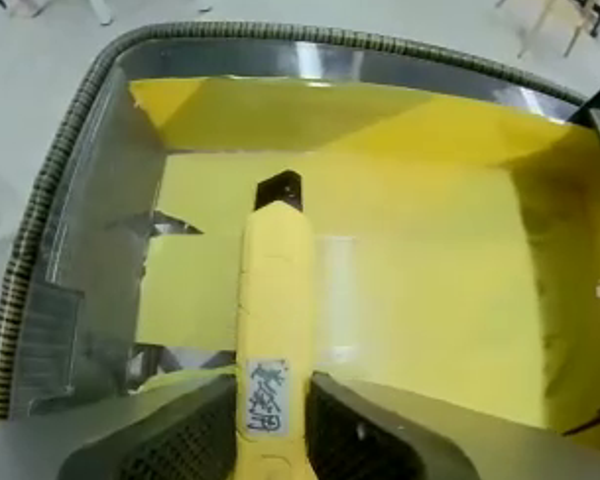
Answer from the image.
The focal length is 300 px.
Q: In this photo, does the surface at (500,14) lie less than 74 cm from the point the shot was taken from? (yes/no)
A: No
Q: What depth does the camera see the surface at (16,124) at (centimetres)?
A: About 88.2 cm from the camera.
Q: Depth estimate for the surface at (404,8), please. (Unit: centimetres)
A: It's 121.7 cm away.
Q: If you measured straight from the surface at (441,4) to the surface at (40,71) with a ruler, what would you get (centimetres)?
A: Close to 204.4 cm.
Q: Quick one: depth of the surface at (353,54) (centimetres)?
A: About 18.2 cm.
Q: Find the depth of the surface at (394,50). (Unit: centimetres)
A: Roughly 18.3 cm.
